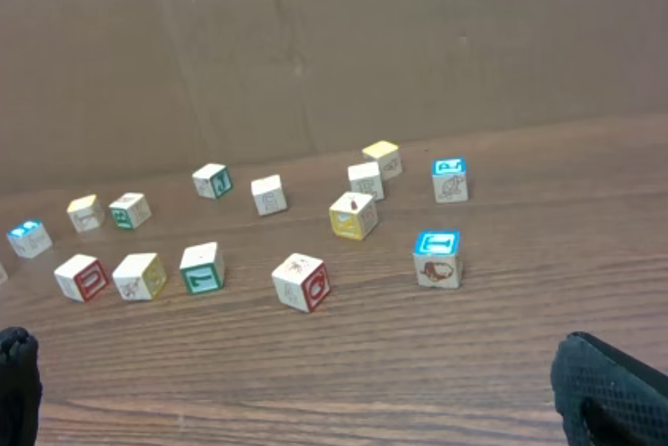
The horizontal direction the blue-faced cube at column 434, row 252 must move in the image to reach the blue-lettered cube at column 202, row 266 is left.
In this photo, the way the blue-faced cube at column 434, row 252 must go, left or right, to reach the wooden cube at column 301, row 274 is left.
